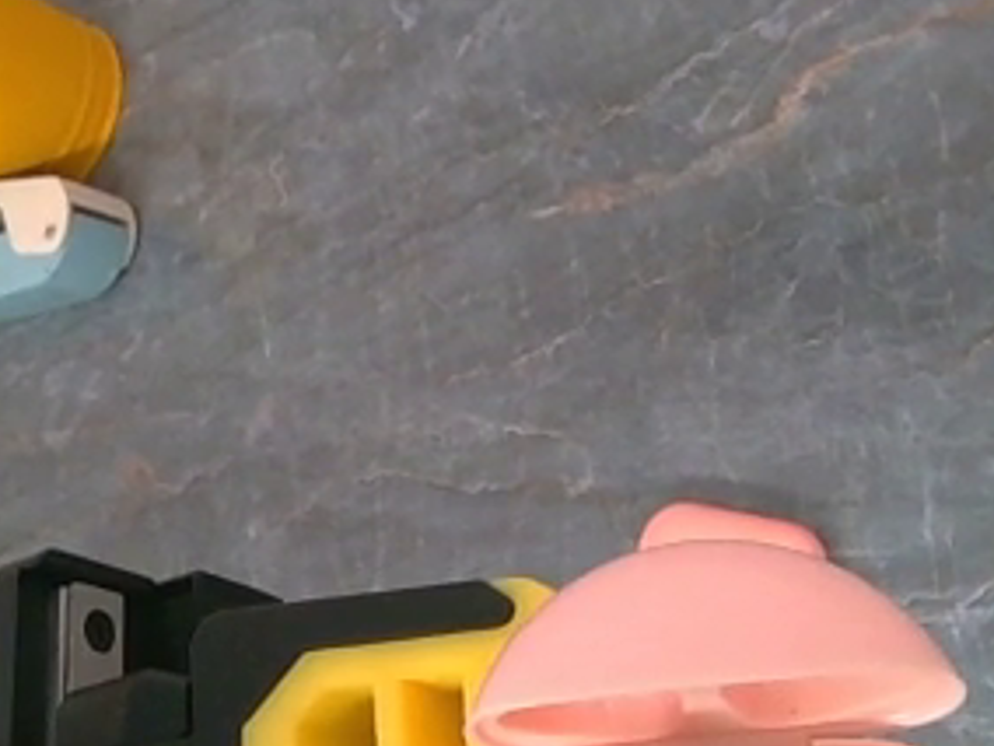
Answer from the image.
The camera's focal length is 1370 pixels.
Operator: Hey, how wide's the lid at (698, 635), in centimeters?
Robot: Something like 1.9 centimetres.
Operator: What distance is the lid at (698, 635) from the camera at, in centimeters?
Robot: Depth: 12.9 centimetres.
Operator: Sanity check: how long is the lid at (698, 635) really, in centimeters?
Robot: I make the lid at (698, 635) about 4.0 centimetres.
